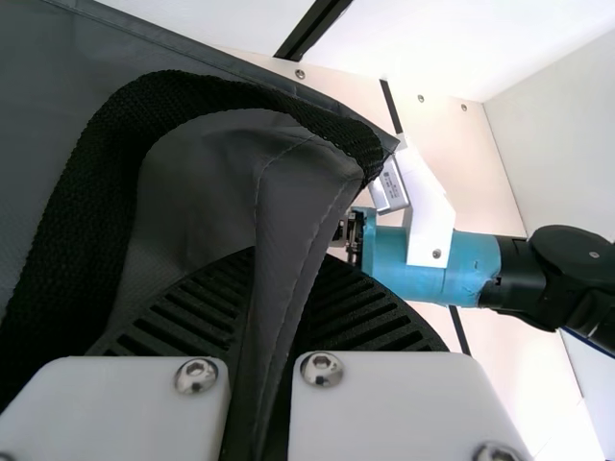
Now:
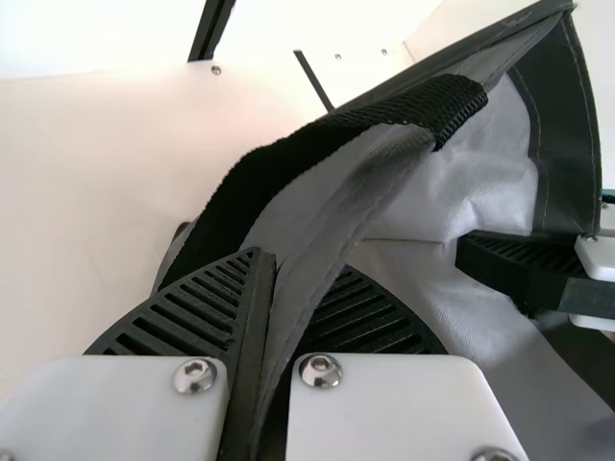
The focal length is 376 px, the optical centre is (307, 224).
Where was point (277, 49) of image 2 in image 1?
[365, 71]
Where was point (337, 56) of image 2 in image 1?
[420, 97]
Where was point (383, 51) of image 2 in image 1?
[463, 106]
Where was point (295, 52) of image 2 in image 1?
[381, 80]
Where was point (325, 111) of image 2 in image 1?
hidden
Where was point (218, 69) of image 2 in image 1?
[302, 74]
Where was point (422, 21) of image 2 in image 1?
[508, 87]
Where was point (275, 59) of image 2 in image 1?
[360, 81]
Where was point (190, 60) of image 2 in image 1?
[276, 56]
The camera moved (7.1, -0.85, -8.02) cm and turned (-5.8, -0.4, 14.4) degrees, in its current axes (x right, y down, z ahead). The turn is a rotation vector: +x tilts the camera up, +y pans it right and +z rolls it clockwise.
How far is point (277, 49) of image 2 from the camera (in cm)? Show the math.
Match in image 1: (365, 71)
Lens distortion: small
Corrected for the turn = (365, 71) rotated by (5.8, 0.4, -14.4) degrees = (324, 14)
Shift in x = 324 - 277 = 47 px
Pixels from centre = 324 - 307 = 17 px
Depth = (focal length · move right - pixels from centre · move ahead) / shift = (376 · 7.1 - 17 · (-8.02)) / 47 = (2669.6 - (-136.34)) / 47 = 2805.94 / 47 = 59.7 cm
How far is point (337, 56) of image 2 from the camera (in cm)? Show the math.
Match in image 1: (420, 97)
Lens distortion: small
Corrected for the turn = (420, 97) rotated by (5.8, 0.4, -14.4) degrees = (386, 27)
Shift in x = 386 - 337 = 49 px
Pixels from centre = 386 - 307 = 79 px
Depth = (focal length · move right - pixels from centre · move ahead) / shift = (376 · 7.1 - 79 · (-8.02)) / 49 = (2669.6 - (-633.58)) / 49 = 3303.18 / 49 = 67.4 cm
